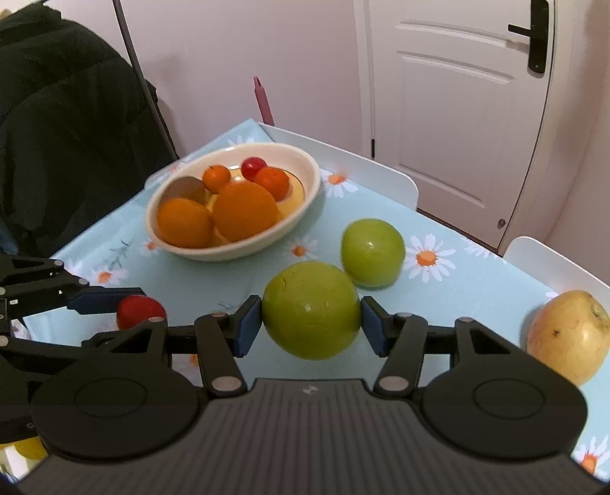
Estimate depth: the green apple at [311, 309]. I need it in millimetres. Answer in a sentence.
It's roughly 117 millimetres from the lens.
What's the z-distance of the spot at [313, 81] from the camera? I need it in millimetres. Answer in a sentence.
It's 1016 millimetres away.
distance from camera to the spot at [498, 86]? I need it in millimetres. Answer in a sentence.
The spot at [498, 86] sits about 740 millimetres away.
I'd like to know which is nearer the camera: the spot at [413, 162] or the spot at [273, 439]. Answer in a sentence.
The spot at [273, 439] is in front.
If you measured straight from the green apple at [311, 309] to the spot at [273, 439] with a ruler, what would you get? I need it in millimetres. Answer in a sentence.
I'd say 77 millimetres.
Work out whether the spot at [314, 132] or the spot at [328, 301] is the more distant one. Answer in a sentence.
I'd go with the spot at [314, 132].
